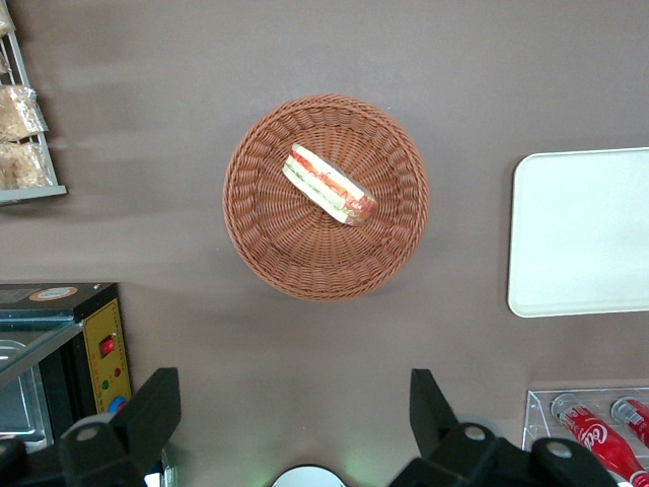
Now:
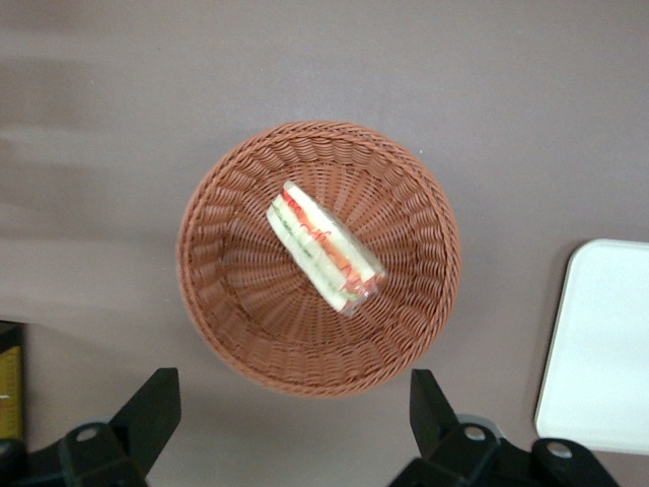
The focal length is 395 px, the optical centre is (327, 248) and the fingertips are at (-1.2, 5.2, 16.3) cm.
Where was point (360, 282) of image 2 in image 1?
[355, 201]
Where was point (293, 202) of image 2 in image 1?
[301, 158]
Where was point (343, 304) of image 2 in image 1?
[345, 218]
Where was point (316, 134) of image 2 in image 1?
[310, 106]
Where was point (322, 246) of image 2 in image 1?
[326, 182]
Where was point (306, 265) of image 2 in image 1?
[316, 197]
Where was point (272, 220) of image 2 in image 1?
[287, 174]
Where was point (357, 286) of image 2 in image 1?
[353, 203]
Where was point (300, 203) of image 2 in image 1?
[306, 157]
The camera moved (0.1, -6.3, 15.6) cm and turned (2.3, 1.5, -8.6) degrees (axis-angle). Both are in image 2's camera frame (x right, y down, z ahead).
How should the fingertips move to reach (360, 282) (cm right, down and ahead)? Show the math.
In image 1: (355, 201)
Lens distortion: small
Corrected for the turn = (355, 201) rotated by (-2.3, -1.5, 8.6) degrees = (350, 221)
Parallax in y = 221 - 282 = -61 px
Pixels from centre = 221 - 248 = -27 px
Depth = (focal length × move down - pixels from centre × move ahead) / parallax = (395 × (-6.3) - (-27) × 15.6) / (-61) = (-2488.5 - (-421.2)) / (-61) = -2067.3 / (-61) = 33.9 cm
Right of the camera = (x - centre x) × depth / focal length = (360 - 327) × 33.9 / 395 = 2.8 cm
Down from the camera = (y - centre y) × depth / focal length = (282 - 248) × 33.9 / 395 = 2.9 cm
Offset = (right, down, depth) - fingertips = (2.8, 2.9, 33.9) - (-1.2, 5.2, 16.3) = (4.0, -2.3, 17.6) cm
Between the fingers? no
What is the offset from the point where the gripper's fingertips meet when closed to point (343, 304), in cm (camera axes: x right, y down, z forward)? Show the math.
In image 1: (345, 218)
Lens distortion: small
Corrected for the turn = (345, 218) rotated by (-2.3, -1.5, 8.6) degrees = (338, 236)
Parallax in y = 236 - 304 = -68 px
Pixels from centre = 236 - 248 = -12 px
Depth = (focal length × move down - pixels from centre × move ahead) / parallax = (395 × (-6.3) - (-12) × 15.6) / (-68) = (-2488.5 - (-187.2)) / (-68) = -2301.3 / (-68) = 33.8 cm
Right of the camera = (x - centre x) × depth / focal length = (343 - 327) × 33.8 / 395 = 1.4 cm
Down from the camera = (y - centre y) × depth / focal length = (304 - 248) × 33.8 / 395 = 4.8 cm
Offset = (right, down, depth) - fingertips = (1.4, 4.8, 33.8) - (-1.2, 5.2, 16.3) = (2.6, -0.4, 17.5) cm
Between the fingers? no
